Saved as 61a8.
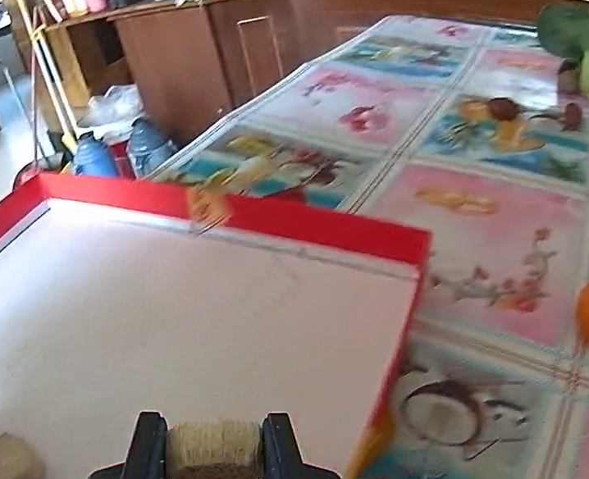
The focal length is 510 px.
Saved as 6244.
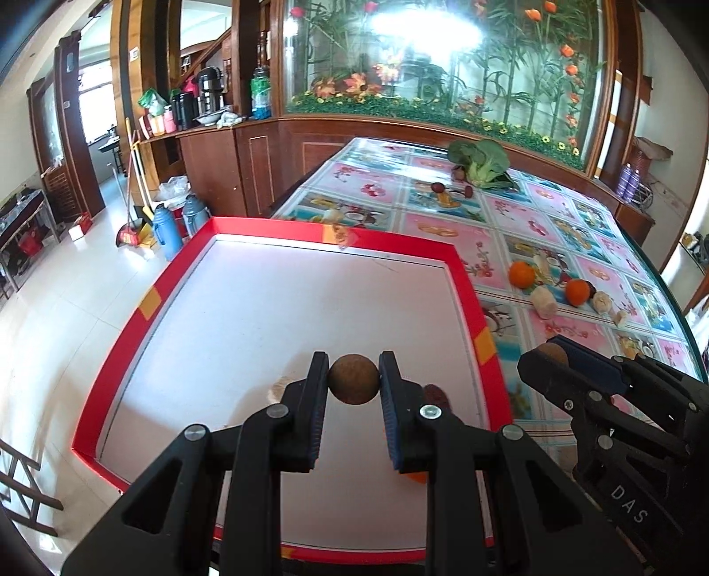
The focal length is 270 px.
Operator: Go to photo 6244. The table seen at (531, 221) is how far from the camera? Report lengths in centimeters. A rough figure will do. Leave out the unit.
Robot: 39
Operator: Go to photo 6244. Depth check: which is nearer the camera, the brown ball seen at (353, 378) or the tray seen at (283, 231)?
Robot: brown ball
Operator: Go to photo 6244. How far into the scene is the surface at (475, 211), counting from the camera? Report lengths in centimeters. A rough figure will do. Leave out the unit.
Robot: 39
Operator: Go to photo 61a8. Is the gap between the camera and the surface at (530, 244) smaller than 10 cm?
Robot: no
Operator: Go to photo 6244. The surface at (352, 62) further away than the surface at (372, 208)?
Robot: yes
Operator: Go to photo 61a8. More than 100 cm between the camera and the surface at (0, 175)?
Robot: yes
